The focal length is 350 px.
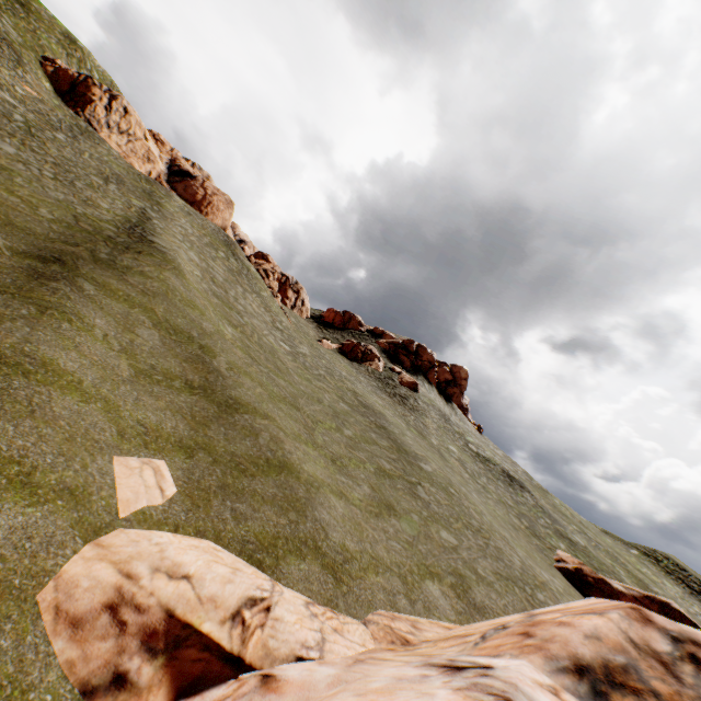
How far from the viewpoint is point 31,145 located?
2336cm

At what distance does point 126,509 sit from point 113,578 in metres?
1.71

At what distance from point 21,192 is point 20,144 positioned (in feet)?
29.5

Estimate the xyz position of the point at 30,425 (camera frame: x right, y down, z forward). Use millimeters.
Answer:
(-6459, 1513, 7066)

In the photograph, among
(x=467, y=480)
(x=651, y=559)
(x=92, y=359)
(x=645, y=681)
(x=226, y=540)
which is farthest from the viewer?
(x=651, y=559)

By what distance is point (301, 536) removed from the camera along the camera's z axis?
10.2 metres

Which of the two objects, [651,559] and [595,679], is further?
[651,559]

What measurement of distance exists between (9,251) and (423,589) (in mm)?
18307

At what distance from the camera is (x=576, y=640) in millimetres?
5582

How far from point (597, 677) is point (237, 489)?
8.66 meters

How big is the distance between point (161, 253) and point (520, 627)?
23.0 meters

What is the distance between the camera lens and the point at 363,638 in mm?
7863

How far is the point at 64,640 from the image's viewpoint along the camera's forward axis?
5.01m

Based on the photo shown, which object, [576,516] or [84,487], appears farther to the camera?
[576,516]

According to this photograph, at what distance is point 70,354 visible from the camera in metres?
9.62

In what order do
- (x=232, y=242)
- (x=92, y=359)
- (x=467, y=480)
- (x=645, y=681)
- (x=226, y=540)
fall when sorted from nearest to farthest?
1. (x=645, y=681)
2. (x=226, y=540)
3. (x=92, y=359)
4. (x=467, y=480)
5. (x=232, y=242)

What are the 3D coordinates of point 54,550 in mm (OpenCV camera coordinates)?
(-4867, 3284, 5758)

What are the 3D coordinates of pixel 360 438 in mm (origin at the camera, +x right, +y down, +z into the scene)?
(648, 5491, 21828)

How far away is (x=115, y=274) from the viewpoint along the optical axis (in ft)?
50.8

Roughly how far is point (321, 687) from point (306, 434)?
473 inches

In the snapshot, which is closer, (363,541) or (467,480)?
(363,541)

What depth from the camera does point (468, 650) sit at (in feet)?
21.1

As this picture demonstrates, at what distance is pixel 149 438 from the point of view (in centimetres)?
970
